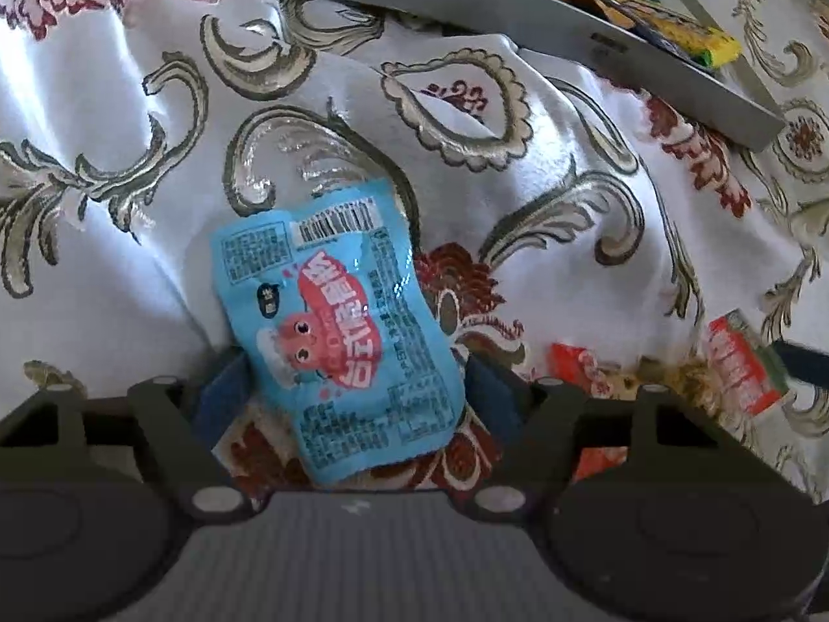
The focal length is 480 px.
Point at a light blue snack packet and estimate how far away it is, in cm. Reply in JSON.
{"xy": [342, 341], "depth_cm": 14.3}
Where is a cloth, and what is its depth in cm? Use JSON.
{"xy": [80, 74], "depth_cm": 14.7}
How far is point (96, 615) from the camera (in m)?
0.034
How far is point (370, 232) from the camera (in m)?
0.159
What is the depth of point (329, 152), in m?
0.158
